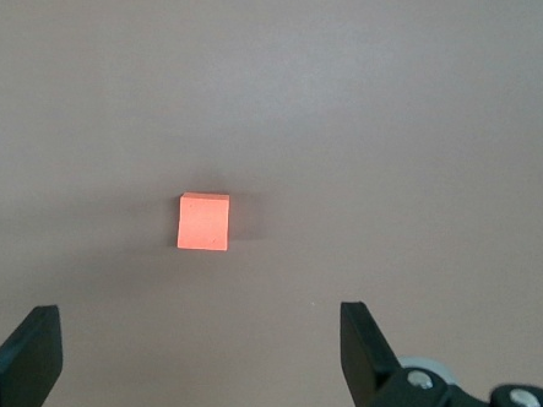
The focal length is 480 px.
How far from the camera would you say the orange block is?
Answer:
23 inches from the camera.
